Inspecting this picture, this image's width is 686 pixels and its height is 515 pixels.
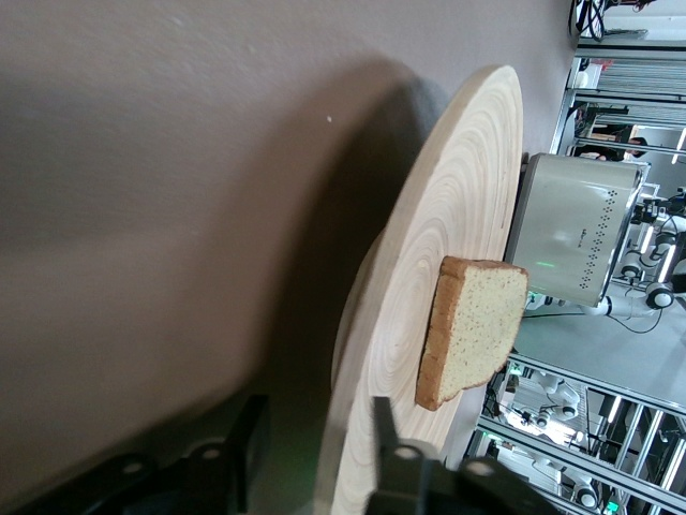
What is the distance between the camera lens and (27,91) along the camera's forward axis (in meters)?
0.072

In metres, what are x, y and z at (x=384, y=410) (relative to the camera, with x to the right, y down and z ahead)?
(0.013, 0.052, 0.147)

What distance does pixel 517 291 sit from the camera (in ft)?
1.125

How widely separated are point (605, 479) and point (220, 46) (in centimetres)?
157.0

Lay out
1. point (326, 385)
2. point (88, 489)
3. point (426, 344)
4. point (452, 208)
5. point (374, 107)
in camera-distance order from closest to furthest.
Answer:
point (88, 489) → point (374, 107) → point (326, 385) → point (452, 208) → point (426, 344)

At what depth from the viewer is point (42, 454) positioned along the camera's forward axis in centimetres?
9.0

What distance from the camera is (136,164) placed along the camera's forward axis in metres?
0.093

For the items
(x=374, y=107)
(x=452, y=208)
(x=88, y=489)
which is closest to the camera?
(x=88, y=489)

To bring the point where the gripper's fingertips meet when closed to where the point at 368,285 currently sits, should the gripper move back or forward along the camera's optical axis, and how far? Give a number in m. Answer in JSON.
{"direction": "back", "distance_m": 0.031}

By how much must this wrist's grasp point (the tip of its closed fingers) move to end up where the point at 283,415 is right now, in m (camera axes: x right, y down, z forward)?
(-0.017, 0.005, 0.017)

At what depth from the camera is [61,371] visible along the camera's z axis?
89mm

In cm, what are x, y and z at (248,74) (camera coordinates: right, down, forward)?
(-2.7, -5.2, 11.5)

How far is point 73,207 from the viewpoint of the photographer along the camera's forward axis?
0.083 metres

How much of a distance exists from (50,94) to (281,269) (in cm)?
9.0

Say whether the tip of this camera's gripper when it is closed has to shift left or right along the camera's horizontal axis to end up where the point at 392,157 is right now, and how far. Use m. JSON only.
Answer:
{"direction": "right", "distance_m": 0.035}

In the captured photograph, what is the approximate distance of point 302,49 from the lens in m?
0.133

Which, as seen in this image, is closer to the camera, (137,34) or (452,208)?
(137,34)

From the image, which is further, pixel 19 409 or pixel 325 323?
pixel 325 323

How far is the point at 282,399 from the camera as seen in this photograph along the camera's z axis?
17.7 centimetres

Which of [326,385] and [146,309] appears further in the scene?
[326,385]

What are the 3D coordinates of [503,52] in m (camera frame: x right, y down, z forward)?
(0.146, -0.196, 0.385)

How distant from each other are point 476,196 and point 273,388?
18.6cm

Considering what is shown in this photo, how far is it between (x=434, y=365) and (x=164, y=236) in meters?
0.234

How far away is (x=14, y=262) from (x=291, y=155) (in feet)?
0.284

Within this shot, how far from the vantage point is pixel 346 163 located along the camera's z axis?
0.581 ft

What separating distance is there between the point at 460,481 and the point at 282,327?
8.5 cm

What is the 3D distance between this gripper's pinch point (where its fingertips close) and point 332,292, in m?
0.057
